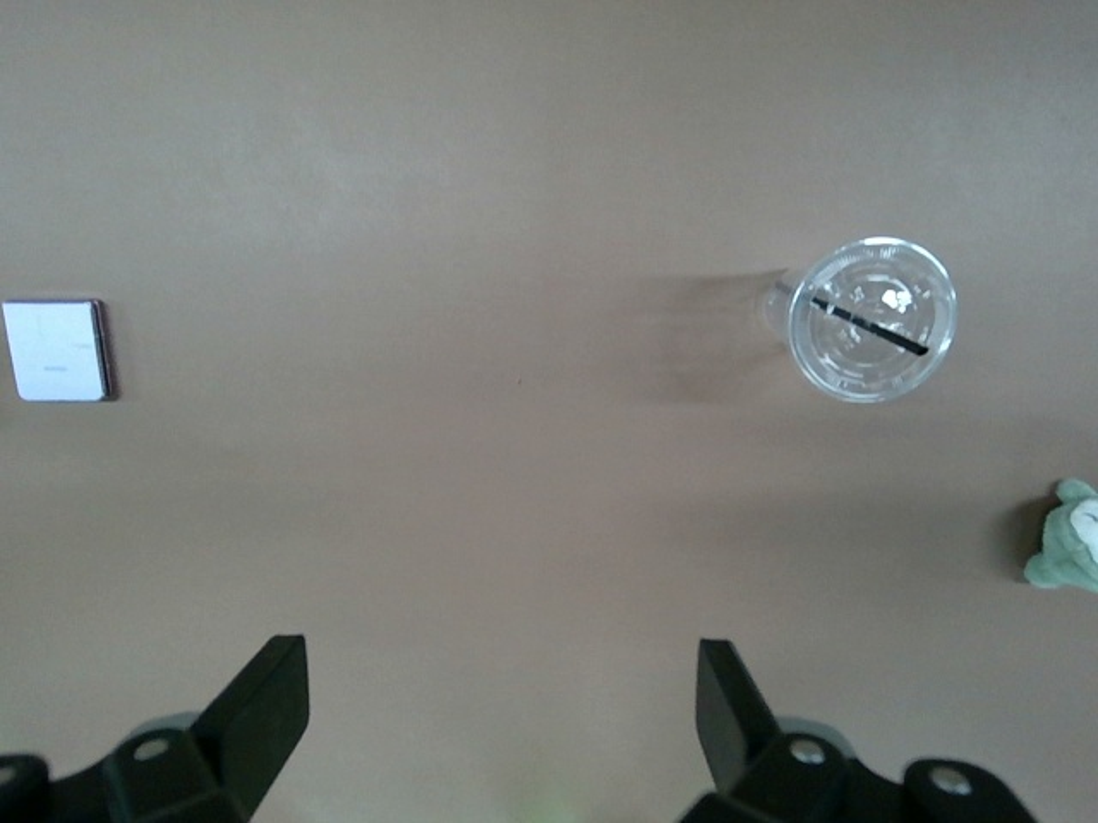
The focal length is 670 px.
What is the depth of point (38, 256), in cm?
55.7
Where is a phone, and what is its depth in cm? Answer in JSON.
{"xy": [55, 352], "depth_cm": 55.9}
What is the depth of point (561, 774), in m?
0.648
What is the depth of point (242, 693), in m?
0.123
